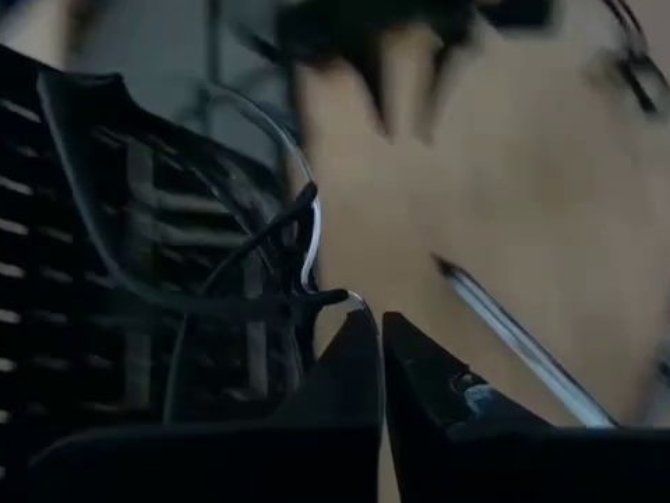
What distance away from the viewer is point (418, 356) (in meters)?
0.080

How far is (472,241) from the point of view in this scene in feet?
1.481

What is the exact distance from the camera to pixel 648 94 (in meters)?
0.386

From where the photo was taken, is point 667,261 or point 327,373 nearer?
point 327,373

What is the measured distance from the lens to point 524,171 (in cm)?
43.5

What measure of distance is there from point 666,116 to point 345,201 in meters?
0.326

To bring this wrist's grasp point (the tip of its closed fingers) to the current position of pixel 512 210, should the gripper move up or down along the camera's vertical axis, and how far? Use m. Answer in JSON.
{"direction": "up", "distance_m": 0.060}

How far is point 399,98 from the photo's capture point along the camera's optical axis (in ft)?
1.752

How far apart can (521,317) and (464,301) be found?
5.6cm

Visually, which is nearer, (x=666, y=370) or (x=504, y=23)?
(x=504, y=23)

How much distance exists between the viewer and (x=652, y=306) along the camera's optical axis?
0.356 meters

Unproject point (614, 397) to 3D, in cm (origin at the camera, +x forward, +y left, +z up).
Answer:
(35.9, -22.8, -11.9)

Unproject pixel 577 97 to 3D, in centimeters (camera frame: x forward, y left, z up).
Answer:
(42.0, -22.9, 14.6)

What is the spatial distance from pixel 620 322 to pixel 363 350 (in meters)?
0.370

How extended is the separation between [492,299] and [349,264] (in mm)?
170

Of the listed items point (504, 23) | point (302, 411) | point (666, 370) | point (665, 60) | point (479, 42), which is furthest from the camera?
point (479, 42)

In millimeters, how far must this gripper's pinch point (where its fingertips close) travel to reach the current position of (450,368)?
35

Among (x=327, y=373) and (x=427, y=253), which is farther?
(x=427, y=253)

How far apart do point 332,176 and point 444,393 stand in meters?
0.516

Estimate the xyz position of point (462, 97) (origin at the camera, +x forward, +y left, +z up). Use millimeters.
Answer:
(488, -139, 167)

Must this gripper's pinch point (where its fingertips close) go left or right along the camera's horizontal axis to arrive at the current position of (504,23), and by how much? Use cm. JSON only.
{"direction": "right", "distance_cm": 9.7}

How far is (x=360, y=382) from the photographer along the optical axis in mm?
70

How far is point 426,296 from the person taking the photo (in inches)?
18.47

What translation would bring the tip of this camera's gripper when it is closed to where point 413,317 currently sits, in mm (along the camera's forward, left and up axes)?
(364, -71, -50)

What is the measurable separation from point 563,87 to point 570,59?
0.094 feet

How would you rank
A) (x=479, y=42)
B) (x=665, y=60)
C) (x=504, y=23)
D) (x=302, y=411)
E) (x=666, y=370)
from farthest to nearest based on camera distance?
1. (x=479, y=42)
2. (x=665, y=60)
3. (x=666, y=370)
4. (x=504, y=23)
5. (x=302, y=411)

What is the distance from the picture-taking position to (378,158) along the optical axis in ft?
1.756
